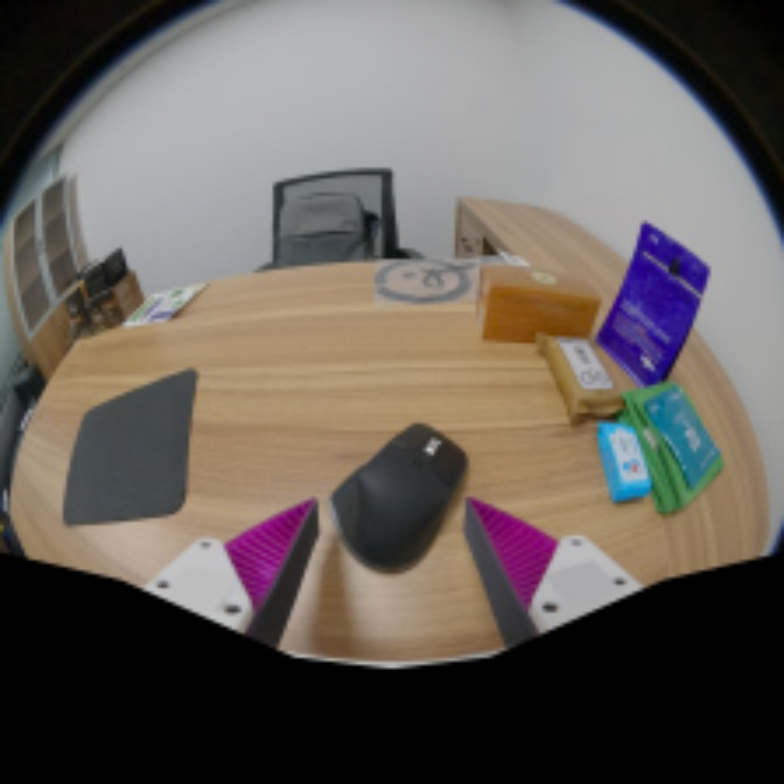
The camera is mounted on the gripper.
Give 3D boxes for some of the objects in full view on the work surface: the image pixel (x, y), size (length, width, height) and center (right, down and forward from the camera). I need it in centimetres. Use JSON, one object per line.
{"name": "black computer mouse", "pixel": [386, 512], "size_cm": [10.7, 7.7, 4.9], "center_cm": [0.5, 7.0, 20.8]}
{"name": "blue tissue packet", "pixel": [621, 453], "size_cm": [7.5, 5.2, 2.3], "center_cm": [21.6, 6.7, 22.0]}

